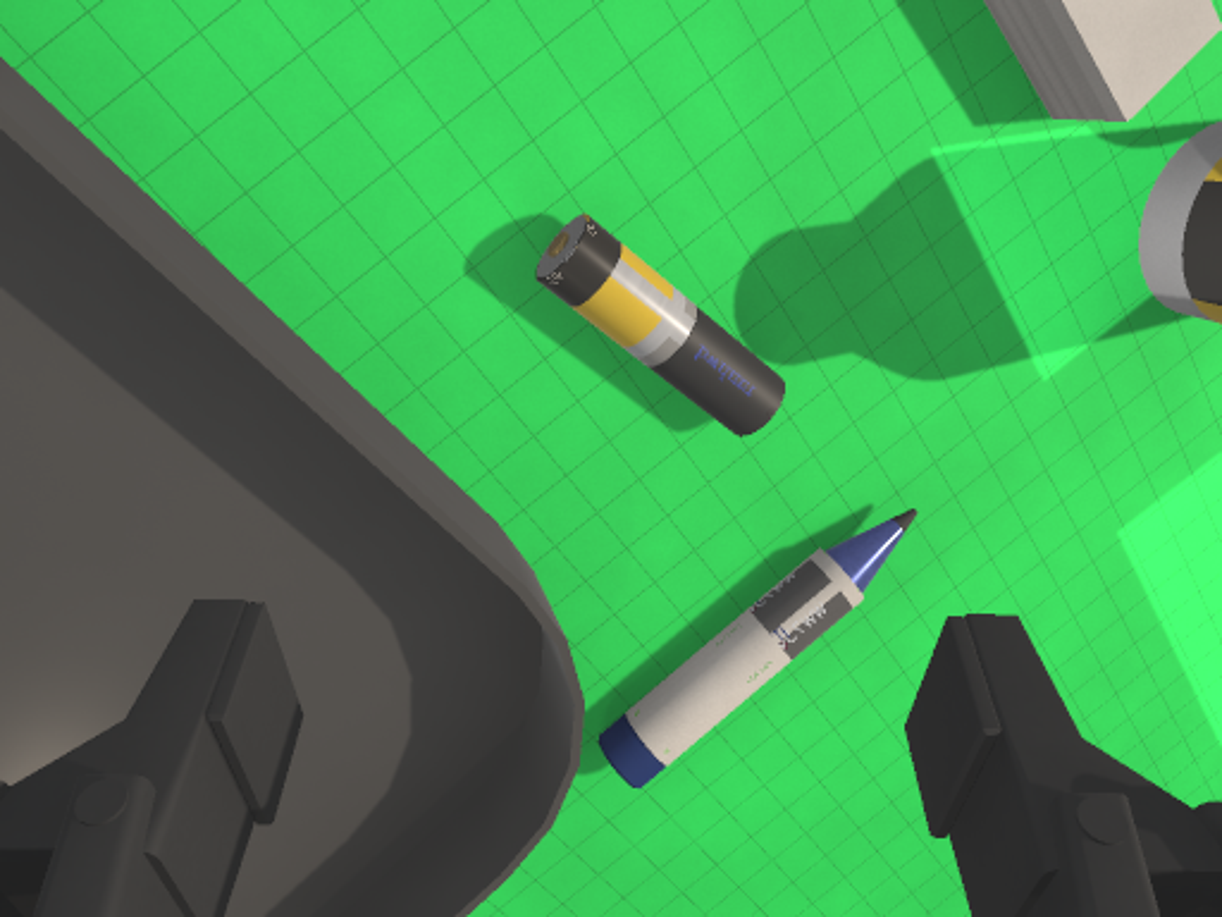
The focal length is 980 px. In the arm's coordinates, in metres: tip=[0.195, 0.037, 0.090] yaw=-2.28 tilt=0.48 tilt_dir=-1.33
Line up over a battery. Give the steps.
Battery: at (659, 325)
Going straight down, the gripper lands at: (459, 389)
Gap right in the picture ≈ 0.042 m
Gap up in the picture ≈ 0.017 m
Picture right, in the arm's axes = (cos(yaw), sin(yaw)) = (cos(-2.28), sin(-2.28)) = (-0.651, -0.759)
Picture up, in the arm's axes = (-sin(yaw), cos(yaw)) = (0.759, -0.651)
Move = gap right × picture right + gap up × picture up = 0.042 × (-0.651, -0.759) + 0.017 × (0.759, -0.651) = (-0.014, -0.043) m
Target = tip + move = (0.195, 0.037) + (-0.014, -0.043) = (0.181, -0.006) m
Length of the move = √((-0.014)² + (-0.043)²) = 0.045 m
Lined up before moving (within 0.02 m)? 0.045 ≥ 0.02, so no
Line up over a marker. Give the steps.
Marker: at (748, 653)
Going straight down, the gripper lands at: (459, 389)
Gap right in the picture ≈ 0.072 m
Gap up in the picture ≈ -0.073 m
Picture right, in the arm's axes = (cos(yaw), sin(yaw)) = (cos(-2.28), sin(-2.28)) = (-0.651, -0.759)
Picture up, in the arm's axes = (-sin(yaw), cos(yaw)) = (0.759, -0.651)
Move = gap right × picture right + gap up × picture up = 0.072 × (-0.651, -0.759) + (-0.073) × (0.759, -0.651) = (-0.102, -0.007) m
Target = tip + move = (0.195, 0.037) + (-0.102, -0.007) = (0.093, 0.030) m
Length of the move = √((-0.102)² + (-0.007)²) = 0.102 m
Lined up before moving (within 0.02 m)? 0.102 ≥ 0.02, so no
